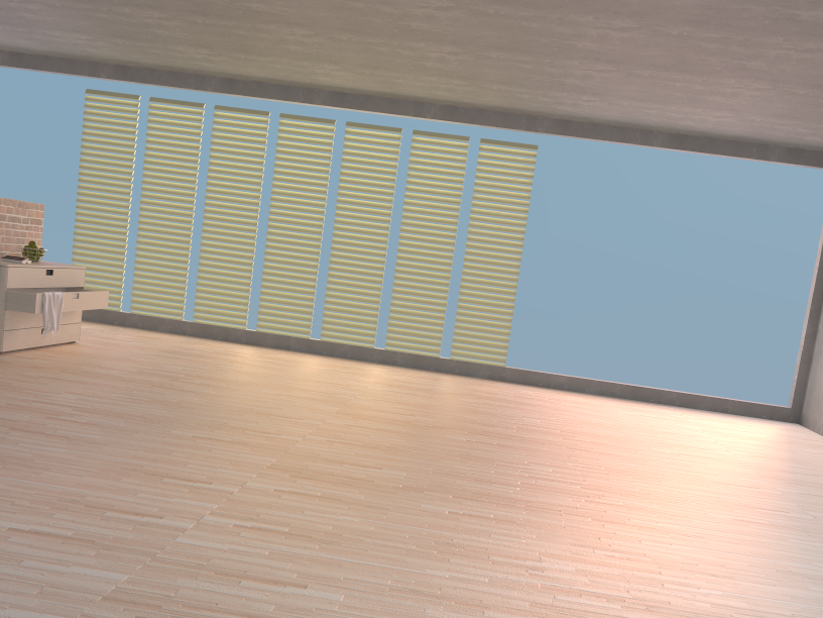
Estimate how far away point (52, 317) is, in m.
6.218
